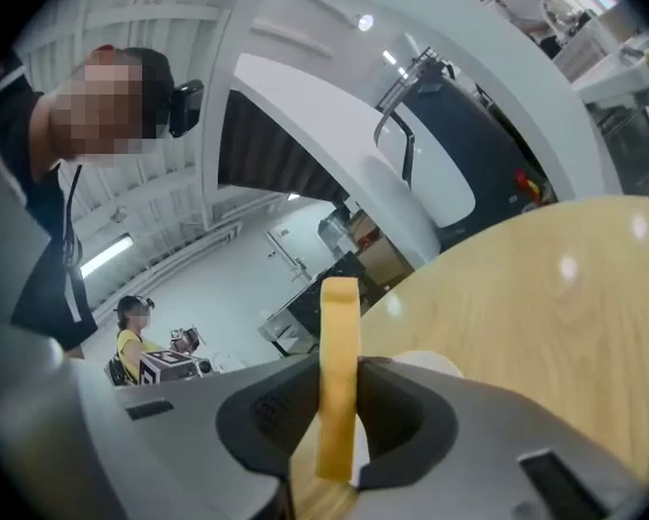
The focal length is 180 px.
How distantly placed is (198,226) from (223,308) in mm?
1456

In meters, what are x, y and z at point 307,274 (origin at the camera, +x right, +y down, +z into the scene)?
(-0.395, 0.326, 3.938)

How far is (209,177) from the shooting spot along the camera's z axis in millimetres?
1932

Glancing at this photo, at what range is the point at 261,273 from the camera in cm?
352.2

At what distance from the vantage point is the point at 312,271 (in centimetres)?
405.9

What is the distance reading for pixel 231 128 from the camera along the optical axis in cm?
152.9

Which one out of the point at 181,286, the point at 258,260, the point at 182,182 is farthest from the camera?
the point at 258,260

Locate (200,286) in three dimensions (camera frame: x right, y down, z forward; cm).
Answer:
(-224.6, 45.0, 284.8)

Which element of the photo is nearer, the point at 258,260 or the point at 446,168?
the point at 446,168

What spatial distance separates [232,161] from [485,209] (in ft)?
8.342

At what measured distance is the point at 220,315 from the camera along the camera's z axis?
110.45 inches

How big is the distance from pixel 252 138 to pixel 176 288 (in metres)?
2.722

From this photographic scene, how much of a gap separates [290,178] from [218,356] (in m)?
2.980

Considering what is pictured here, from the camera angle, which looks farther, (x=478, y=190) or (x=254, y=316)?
(x=254, y=316)

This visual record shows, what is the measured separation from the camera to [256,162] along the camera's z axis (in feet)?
6.863

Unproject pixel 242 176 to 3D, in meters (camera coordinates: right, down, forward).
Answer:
(-1.122, -1.143, 2.211)

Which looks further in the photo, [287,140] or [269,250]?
[269,250]

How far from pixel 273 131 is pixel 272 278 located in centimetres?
263.7

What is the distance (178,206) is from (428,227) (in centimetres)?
286.3

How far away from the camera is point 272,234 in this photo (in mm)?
3941

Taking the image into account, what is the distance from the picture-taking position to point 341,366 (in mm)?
88

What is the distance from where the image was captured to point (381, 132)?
103.1 cm

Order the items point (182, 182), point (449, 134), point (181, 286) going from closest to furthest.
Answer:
point (449, 134) → point (182, 182) → point (181, 286)
